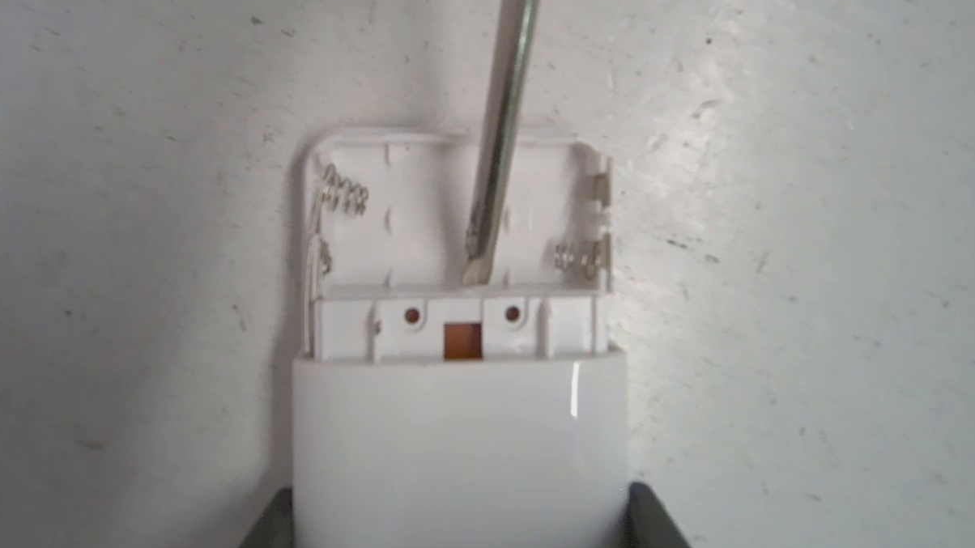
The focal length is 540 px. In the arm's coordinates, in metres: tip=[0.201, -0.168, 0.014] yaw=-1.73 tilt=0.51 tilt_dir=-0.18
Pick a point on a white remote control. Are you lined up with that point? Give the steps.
White remote control: pixel (456, 434)
Going straight down, the gripper lands at: (442, 524)
Offset right in the image ~ 0.002 m
Offset up in the image ~ 0.018 m
Image right, in the arm's axes = (cos(yaw), sin(yaw)) = (cos(-1.73), sin(-1.73)) = (-0.159, -0.987)
Image up, in the arm's axes = (-sin(yaw), cos(yaw)) = (0.987, -0.159)
Move = offset right * image right + offset up * image up = 0.002 * (-0.159, -0.987) + 0.018 * (0.987, -0.159) = (0.017, -0.005) m
New position = tip + move = (0.201, -0.168) + (0.017, -0.005) = (0.218, -0.173) m
Distance to move = sqrt(0.017**2 + (-0.005)**2) = 0.018 m
Lined up (within 0.02 m)? 0.018 < 0.02, so yes
